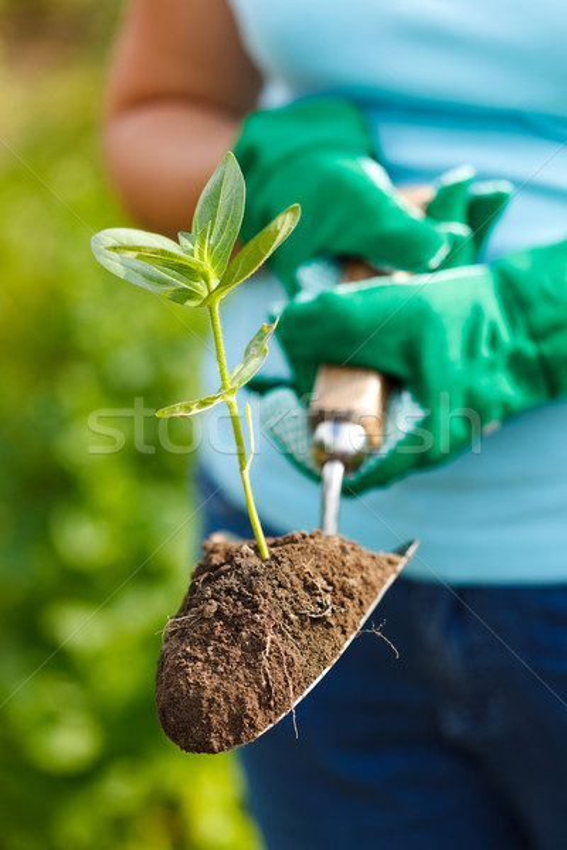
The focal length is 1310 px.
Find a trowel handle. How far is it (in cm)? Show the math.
Location: (360, 381)
Opposite edges: (343, 421), (408, 186)
Apparent size = sqrt((408 - 343)^2 + (421 - 186)^2) = 244 px
Physical size ≈ 11.2 cm
Depth = focal length * physical size / apparent size = 1310 * 11.2 / 244 = 60.1 cm
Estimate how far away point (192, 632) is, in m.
0.512
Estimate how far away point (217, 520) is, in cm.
76.1
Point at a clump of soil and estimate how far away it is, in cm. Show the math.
Location: (261, 633)
Opposite edges: (165, 727), (355, 543)
Apparent size = sqrt((355 - 165)^2 + (727 - 543)^2) = 264 px
Physical size ≈ 10.4 cm
Depth = focal length * physical size / apparent size = 1310 * 10.4 / 264 = 51.6 cm
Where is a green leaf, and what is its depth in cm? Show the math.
Location: (221, 211)
Opposite edges: (217, 276), (228, 152)
Apparent size = sqrt((228 - 217)^2 + (276 - 152)^2) = 124 px
Physical size ≈ 4.7 cm
Depth = focal length * physical size / apparent size = 1310 * 4.7 / 124 = 49.7 cm
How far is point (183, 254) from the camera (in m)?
0.475
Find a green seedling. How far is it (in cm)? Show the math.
Location: (206, 289)
Opposite edges: (223, 159), (262, 558)
Apparent size = sqrt((262 - 223)^2 + (558 - 159)^2) = 401 px
Physical size ≈ 14.9 cm
Depth = focal length * physical size / apparent size = 1310 * 14.9 / 401 = 48.7 cm
